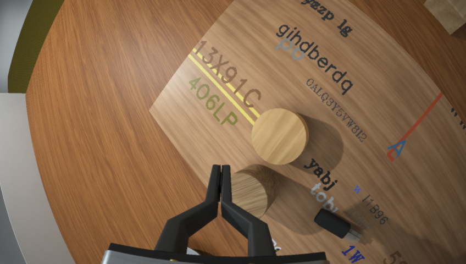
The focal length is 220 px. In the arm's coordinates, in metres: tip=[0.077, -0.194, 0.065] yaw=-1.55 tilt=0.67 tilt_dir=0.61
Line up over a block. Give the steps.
Block: pixel (448, 12)
Going straight down, the gripper lands at: (256, 156)
Error right in the image: about 0.186 m
Error up in the image: about 0.134 m
Image right, in the arm's axes = (cos(yaw), sin(yaw)) = (cos(-1.55), sin(-1.55)) = (0.021, -1.000)
Image up, in the arm's axes = (-sin(yaw), cos(yaw)) = (1.000, 0.021)
Move = error right * image right + error up * image up = 0.186 * (0.021, -1.000) + 0.134 * (1.000, 0.021) = (0.138, -0.183) m
Goal = tip + move = (0.077, -0.194) + (0.138, -0.183) = (0.215, -0.377) m
Distance to move = sqrt(0.138^2 + (-0.183)^2) = 0.229 m
Already lined up (within 0.02 m)? 0.229 >= 0.02, so no
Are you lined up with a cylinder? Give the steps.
Cylinder: pixel (254, 188)
Going straight down, the gripper lands at: (256, 156)
Error right in the image: about 0.013 m
Error up in the image: about -0.018 m
Image right, in the arm's axes = (cos(yaw), sin(yaw)) = (cos(-1.55), sin(-1.55)) = (0.021, -1.000)
Image up, in the arm's axes = (-sin(yaw), cos(yaw)) = (1.000, 0.021)
Move = error right * image right + error up * image up = 0.013 * (0.021, -1.000) + (-0.018) * (1.000, 0.021) = (-0.018, -0.013) m
Goal = tip + move = (0.077, -0.194) + (-0.018, -0.013) = (0.059, -0.207) m
Distance to move = sqrt((-0.018)^2 + (-0.013)^2) = 0.022 m
Lined up (within 0.02 m)? 0.022 >= 0.02, so no
